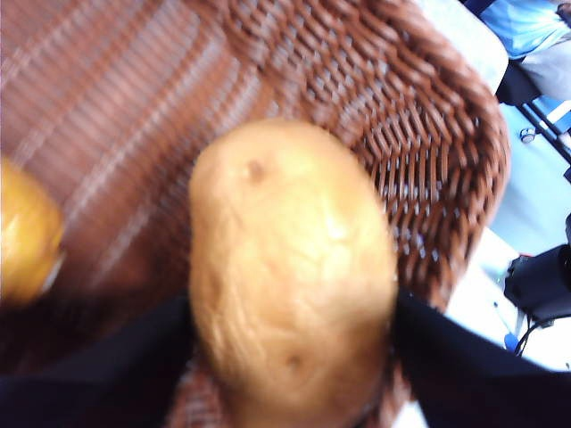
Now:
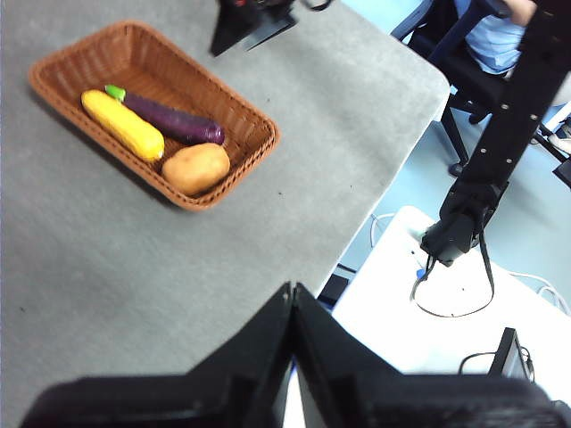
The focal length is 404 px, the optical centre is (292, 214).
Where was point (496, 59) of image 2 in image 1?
[515, 40]
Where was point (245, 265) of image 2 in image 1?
hidden
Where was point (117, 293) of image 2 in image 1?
out of view
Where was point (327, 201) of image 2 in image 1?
hidden
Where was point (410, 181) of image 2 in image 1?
hidden
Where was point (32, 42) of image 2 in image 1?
out of view
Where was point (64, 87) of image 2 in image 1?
out of view
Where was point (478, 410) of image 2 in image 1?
on the gripper
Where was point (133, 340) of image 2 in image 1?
out of view
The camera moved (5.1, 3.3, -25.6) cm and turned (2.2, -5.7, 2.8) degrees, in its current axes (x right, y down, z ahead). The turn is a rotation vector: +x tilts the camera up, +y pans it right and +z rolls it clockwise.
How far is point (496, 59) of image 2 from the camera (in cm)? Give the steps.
In image 1: (515, 40)
Lens distortion: small
Corrected for the turn = (515, 40) rotated by (-2.2, 5.7, -2.8) degrees = (557, 36)
Disparity in x = 557 - 496 = 61 px
Pixels from centre = 557 - 292 = 265 px
Depth = (focal length * move right - pixels from centre * move ahead) / disparity = (404 * 5.1 - 265 * (-25.6)) / 61 = (2060.4 - (-6784)) / 61 = 8844.4 / 61 = 145.0 cm
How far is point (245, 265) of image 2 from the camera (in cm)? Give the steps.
In image 1: hidden, so can't triangulate
Estimated depth ≈ 53.6 cm
